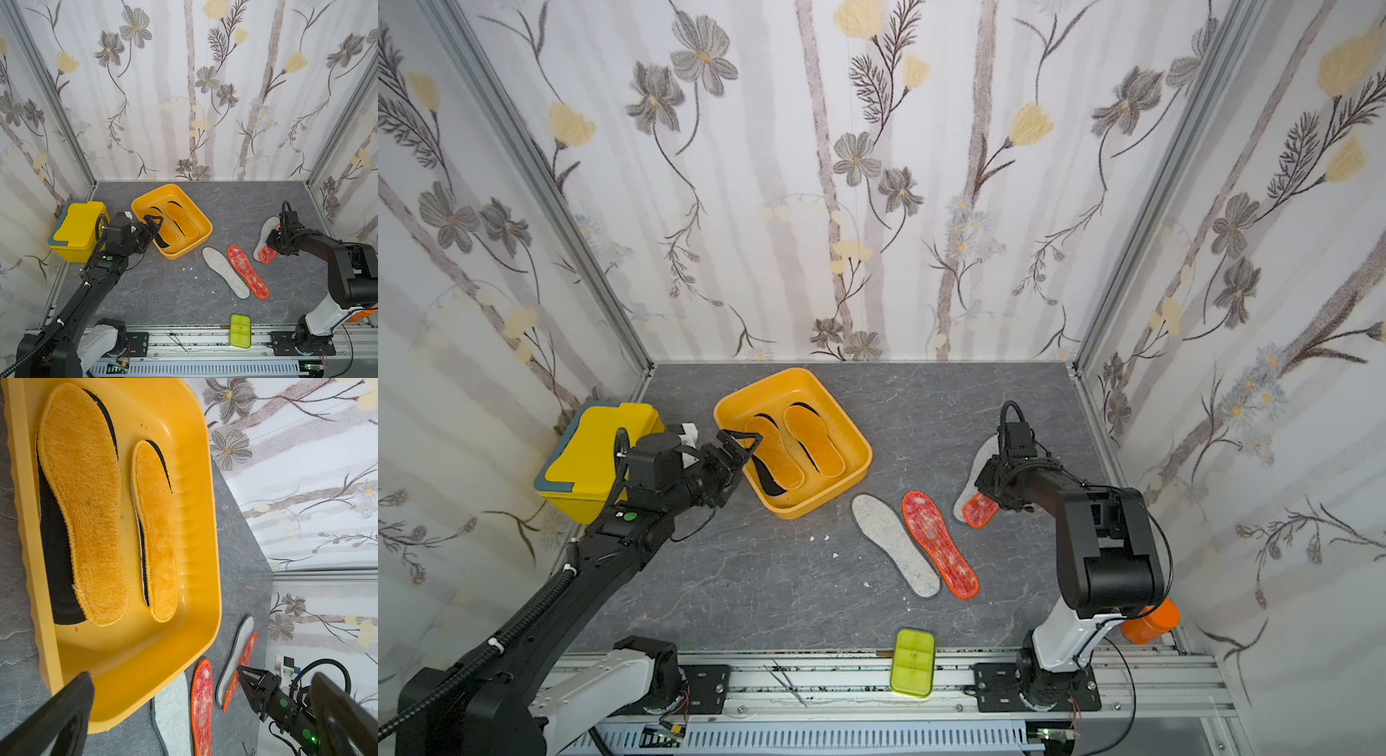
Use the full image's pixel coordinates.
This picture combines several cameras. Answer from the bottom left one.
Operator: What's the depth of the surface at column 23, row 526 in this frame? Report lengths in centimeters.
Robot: 14.7
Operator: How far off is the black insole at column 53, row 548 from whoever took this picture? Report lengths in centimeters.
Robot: 20.4
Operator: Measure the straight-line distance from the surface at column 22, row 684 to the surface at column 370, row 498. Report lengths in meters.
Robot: 0.757
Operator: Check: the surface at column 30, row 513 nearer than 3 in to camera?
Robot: No
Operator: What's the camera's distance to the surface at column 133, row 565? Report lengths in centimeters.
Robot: 28.9
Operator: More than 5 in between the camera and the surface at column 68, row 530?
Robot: Yes
